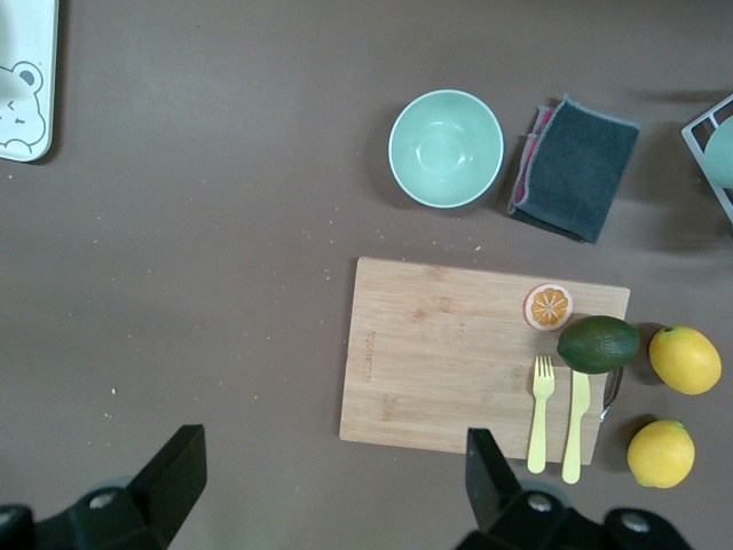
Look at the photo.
Q1. Give the along-axis distance from the fingertip plane to the cutting board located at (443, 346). A rough figure will do.
A1. Roughly 37 centimetres ahead of the tips.

Q2. In this wrist-cam shot, is the yellow plastic fork located at (543, 386) right of the fingers? Return a boolean.
A2. true

Q3. Which way, and how far, should the hand shift sideways to be centered on the cutting board? A rough figure will do.
A3. 10 centimetres right, more or less.

Q4. I want to know how far the yellow plastic fork located at (543, 386) is from the camera. A rough figure will do.
A4. Approximately 53 centimetres.

